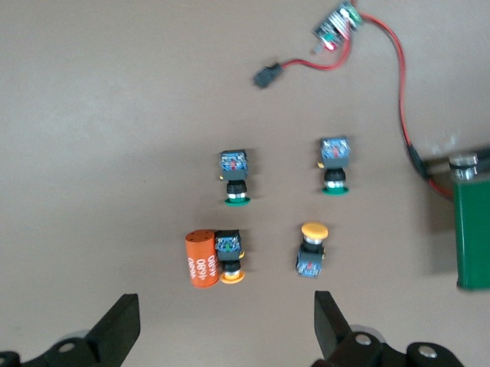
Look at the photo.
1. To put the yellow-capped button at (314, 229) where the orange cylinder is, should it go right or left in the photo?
left
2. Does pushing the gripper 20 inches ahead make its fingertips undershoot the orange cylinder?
no
